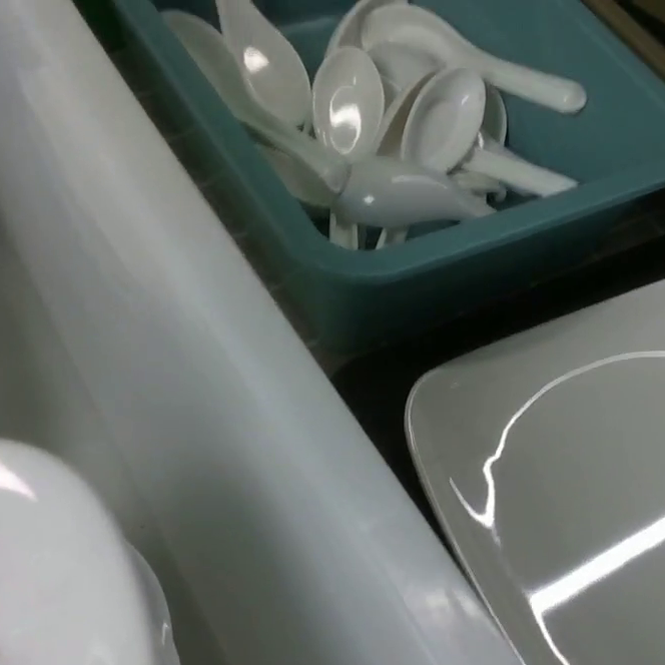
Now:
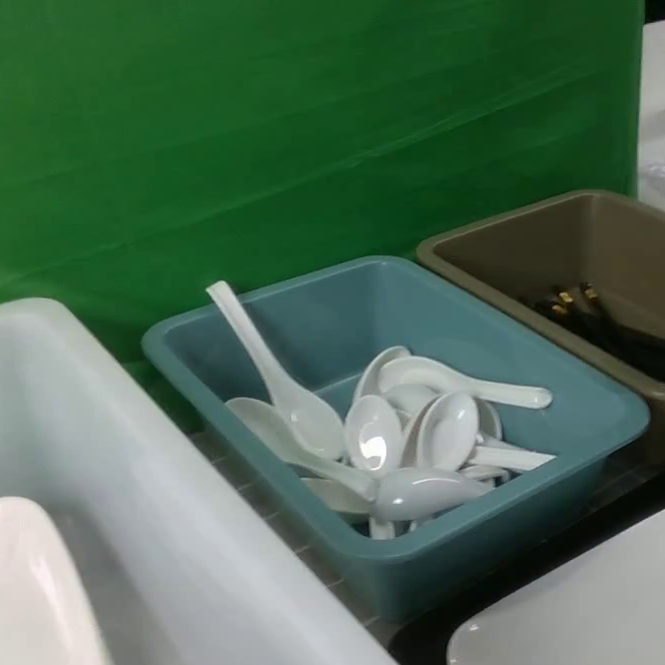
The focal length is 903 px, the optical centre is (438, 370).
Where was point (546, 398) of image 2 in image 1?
[579, 99]
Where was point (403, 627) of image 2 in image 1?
[350, 360]
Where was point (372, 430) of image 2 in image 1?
[347, 96]
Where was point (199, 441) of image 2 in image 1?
[122, 62]
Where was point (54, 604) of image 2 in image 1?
out of view
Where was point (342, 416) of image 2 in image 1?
[310, 69]
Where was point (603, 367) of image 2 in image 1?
[661, 77]
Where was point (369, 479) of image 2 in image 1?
[336, 162]
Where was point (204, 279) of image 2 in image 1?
out of view
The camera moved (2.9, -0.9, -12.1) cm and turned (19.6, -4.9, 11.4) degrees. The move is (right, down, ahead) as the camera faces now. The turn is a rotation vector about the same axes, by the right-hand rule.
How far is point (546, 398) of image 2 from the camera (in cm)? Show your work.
Match in image 1: (579, 99)
Lens distortion: small
With the camera's turn undone = (579, 99) rotated by (-19.6, 4.9, -11.4) degrees = (626, 383)
Disparity in x = 626 − 546 = 80 px
Pixels from centre = 626 − 438 = 188 px
Depth = (focal length × move right − pixels from centre × move ahead) ÷ disparity = (903 × 2.9 − 188 × (-12.1)) ÷ 80 = (2618.7 − (-2274.8)) ÷ 80 = 4893.5 ÷ 80 = 61.2 cm
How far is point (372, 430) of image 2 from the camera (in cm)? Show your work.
Match in image 1: (347, 96)
Lens distortion: small
With the camera's turn undone = (347, 96) rotated by (-19.6, 4.9, -11.4) degrees = (407, 426)
Disparity in x = 407 − 372 = 35 px
Pixels from centre = 407 − 438 = -31 px
Depth = (focal length × move right − pixels from centre × move ahead) ÷ disparity = (903 × 2.9 − (-31) × (-12.1)) ÷ 35 = (2618.7 − 375.1) ÷ 35 = 2243.6 ÷ 35 = 64.1 cm
